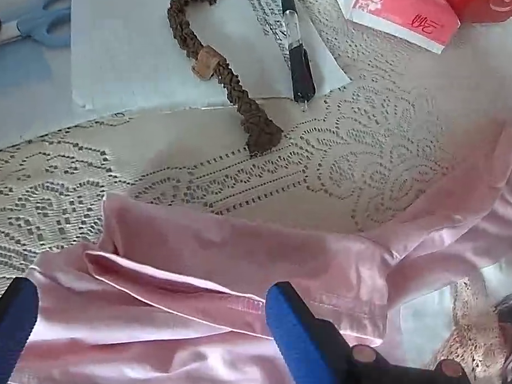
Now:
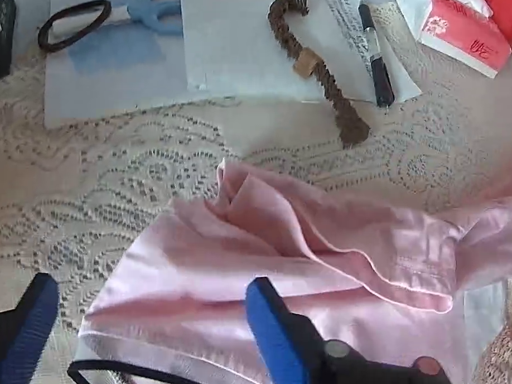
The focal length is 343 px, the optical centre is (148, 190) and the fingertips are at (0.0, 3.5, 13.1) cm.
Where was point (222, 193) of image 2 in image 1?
[105, 229]
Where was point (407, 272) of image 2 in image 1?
[336, 311]
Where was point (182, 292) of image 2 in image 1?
[67, 338]
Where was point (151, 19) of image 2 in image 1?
[41, 32]
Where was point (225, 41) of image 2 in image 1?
[116, 49]
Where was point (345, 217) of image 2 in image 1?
[241, 250]
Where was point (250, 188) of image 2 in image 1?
[131, 223]
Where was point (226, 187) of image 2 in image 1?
[108, 223]
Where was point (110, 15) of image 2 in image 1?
out of view
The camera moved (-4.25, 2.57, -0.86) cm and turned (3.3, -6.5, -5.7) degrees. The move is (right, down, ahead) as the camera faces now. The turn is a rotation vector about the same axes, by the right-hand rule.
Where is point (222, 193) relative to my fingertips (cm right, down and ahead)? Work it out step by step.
Match in image 1: (105, 229)
Lens distortion: small
Without the rotation = (105, 229) rotated by (-3.3, 6.5, 5.7) degrees = (139, 246)
Disparity in x = 139 − 222 = -83 px
Pixels from centre = 139 − 148 = -9 px
Depth = (focal length × move right − pixels from centre × move ahead) ÷ disparity = (343 × (-4.25) − (-9) × (-0.86)) ÷ (-83) = (-1457.75 − 7.74) ÷ (-83) = -1465.49 ÷ (-83) = 17.7 cm
Right of the camera = (x − centre x) × depth ÷ focal length = (222 − 148) × 17.7 ÷ 343 = 3.8 cm
Down from the camera = (y − centre y) × depth ÷ focal length = (193 − 190) × 17.7 ÷ 343 = 0.2 cm
Offset = (right, down, depth) − fingertips = (3.8, 0.2, 17.7) − (0.0, 3.5, 13.1) = (3.8, -3.3, 4.6) cm
Would the fingertips close on that exact spot? no
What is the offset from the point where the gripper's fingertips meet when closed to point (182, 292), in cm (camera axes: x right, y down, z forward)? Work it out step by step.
Match in image 1: (67, 338)
Lens distortion: too large to triangulate
Estimated depth ≈ 14.9 cm
Right of the camera ≈ 1.5 cm
Down from the camera ≈ 4.6 cm
Offset = (right, down, depth) − fingertips = (1.5, 4.6, 14.9) − (0.0, 3.5, 13.1) = (1.5, 1.1, 1.8) cm
Would the fingertips close on that exact spot? maybe
